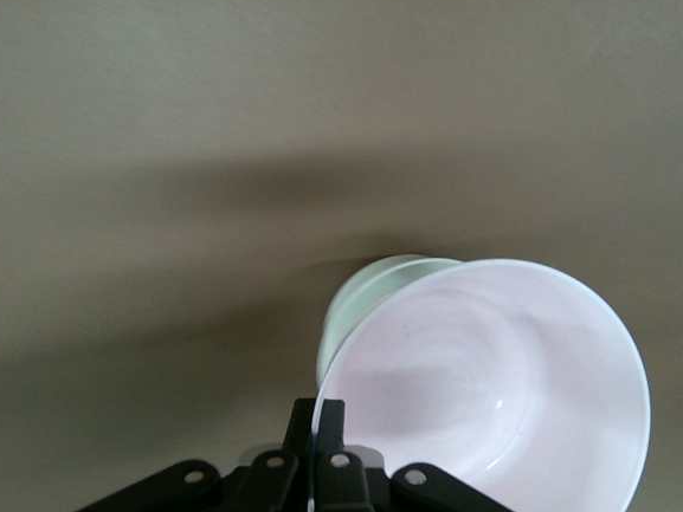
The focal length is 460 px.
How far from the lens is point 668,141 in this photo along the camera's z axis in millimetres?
298

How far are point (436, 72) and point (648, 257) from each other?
207 mm

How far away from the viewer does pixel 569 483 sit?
0.577 ft

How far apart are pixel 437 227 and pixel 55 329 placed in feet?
0.75

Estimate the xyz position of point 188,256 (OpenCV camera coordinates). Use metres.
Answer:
(-0.086, 0.000, 0.258)

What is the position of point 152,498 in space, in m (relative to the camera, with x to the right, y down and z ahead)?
(-0.042, 0.054, 0.102)

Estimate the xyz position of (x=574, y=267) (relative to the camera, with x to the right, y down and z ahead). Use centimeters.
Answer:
(16.1, 0.8, 31.3)

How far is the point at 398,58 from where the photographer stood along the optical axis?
0.819ft

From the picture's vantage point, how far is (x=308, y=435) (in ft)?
0.44

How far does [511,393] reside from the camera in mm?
204

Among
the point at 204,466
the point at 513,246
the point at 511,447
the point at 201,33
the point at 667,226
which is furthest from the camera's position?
the point at 667,226

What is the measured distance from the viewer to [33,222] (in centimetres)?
23.7

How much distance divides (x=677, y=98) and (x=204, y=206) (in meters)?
0.30

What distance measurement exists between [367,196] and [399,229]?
0.03 m

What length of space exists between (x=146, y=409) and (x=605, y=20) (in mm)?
360

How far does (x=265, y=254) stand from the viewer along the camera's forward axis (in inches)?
10.52

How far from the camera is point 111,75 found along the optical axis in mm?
224

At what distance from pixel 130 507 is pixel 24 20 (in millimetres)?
222

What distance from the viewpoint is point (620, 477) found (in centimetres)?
16.5

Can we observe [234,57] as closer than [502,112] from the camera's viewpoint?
Yes

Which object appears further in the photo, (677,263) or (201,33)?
(677,263)

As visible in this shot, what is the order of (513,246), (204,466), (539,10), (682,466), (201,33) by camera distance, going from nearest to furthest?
(204,466)
(201,33)
(539,10)
(513,246)
(682,466)

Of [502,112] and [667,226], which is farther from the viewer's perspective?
[667,226]
